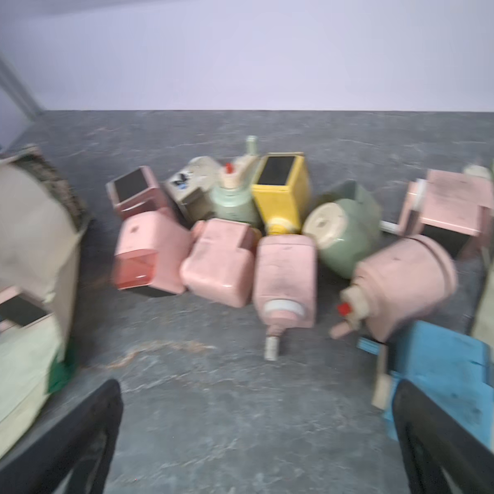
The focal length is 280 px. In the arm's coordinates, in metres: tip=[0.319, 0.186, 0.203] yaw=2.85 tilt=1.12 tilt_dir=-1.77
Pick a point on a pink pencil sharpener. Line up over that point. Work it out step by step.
Pink pencil sharpener: pixel (217, 268)
Going straight down, the gripper lands at: (292, 439)
Error right in the picture ≈ -0.062 m
Error up in the picture ≈ 0.133 m
Picture right, in the arm's axes = (cos(yaw), sin(yaw)) = (cos(2.85), sin(2.85)) = (-0.958, 0.287)
Picture up, in the arm's axes = (-sin(yaw), cos(yaw)) = (-0.287, -0.958)
Move = error right × picture right + error up × picture up = -0.062 × (-0.958, 0.287) + 0.133 × (-0.287, -0.958) = (0.021, -0.145) m
New position = tip + move = (0.319, 0.186) + (0.021, -0.145) = (0.340, 0.041) m
Length of the move = √(0.021² + (-0.145)²) = 0.147 m
Already lined up (within 0.02 m)? 0.147 ≥ 0.02, so no
